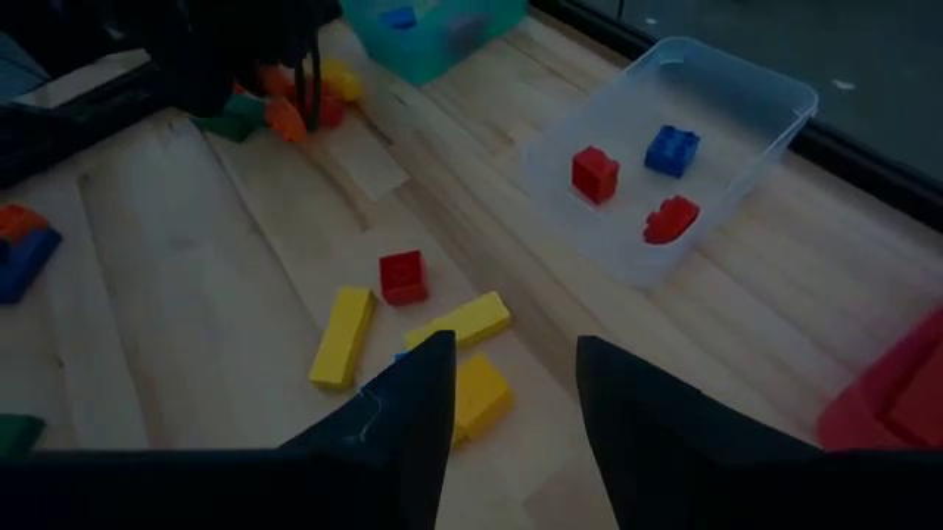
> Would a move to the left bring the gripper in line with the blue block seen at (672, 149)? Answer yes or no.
No
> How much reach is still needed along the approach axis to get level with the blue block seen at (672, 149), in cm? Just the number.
29.5
